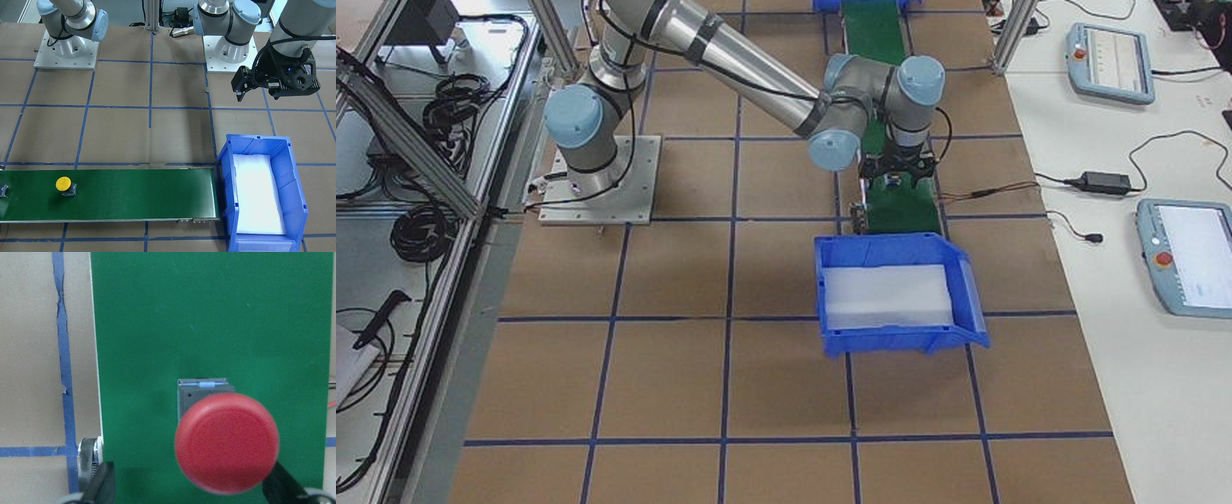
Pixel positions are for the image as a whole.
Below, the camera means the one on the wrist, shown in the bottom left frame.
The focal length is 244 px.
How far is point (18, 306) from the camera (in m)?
0.220
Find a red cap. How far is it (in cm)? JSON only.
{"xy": [226, 444], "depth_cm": 10.0}
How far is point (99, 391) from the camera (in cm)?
15.7
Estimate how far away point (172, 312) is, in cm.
15.3
